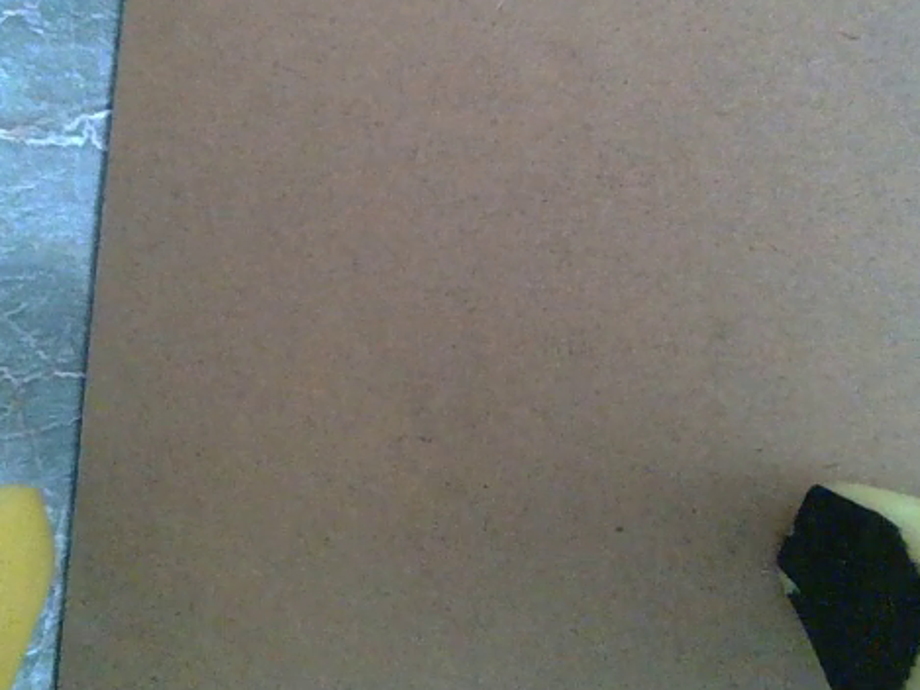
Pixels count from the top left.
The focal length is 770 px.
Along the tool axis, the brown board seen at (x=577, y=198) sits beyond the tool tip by 2.4 centimetres.
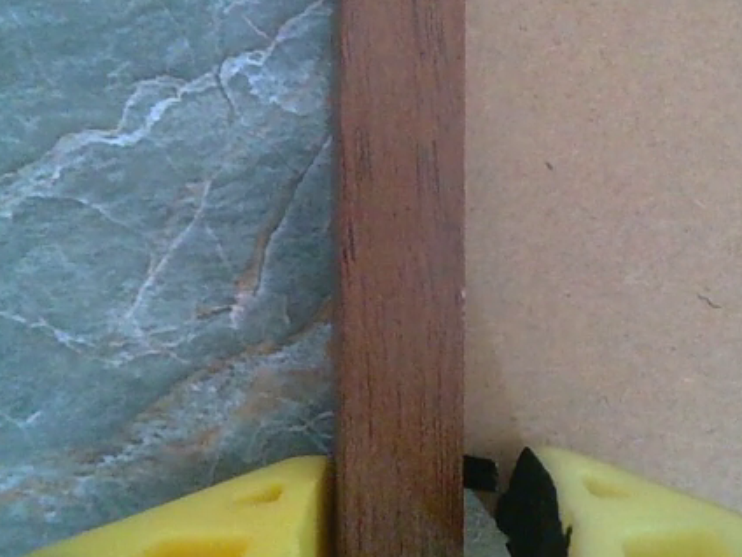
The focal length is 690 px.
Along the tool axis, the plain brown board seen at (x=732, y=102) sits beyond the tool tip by 3.2 centimetres.
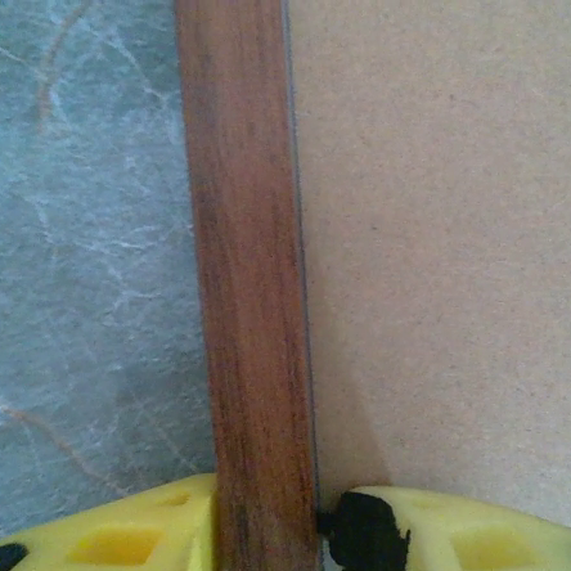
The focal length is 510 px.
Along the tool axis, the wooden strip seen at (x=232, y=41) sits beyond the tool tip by 1.2 centimetres.
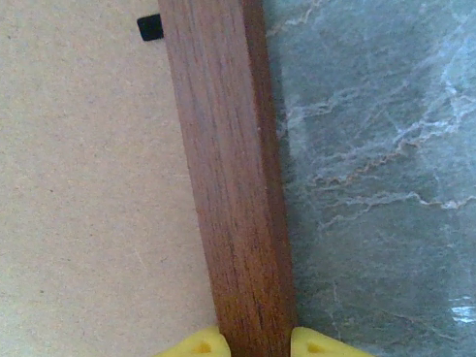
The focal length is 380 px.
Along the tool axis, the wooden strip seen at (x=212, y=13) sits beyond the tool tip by 0.6 centimetres.
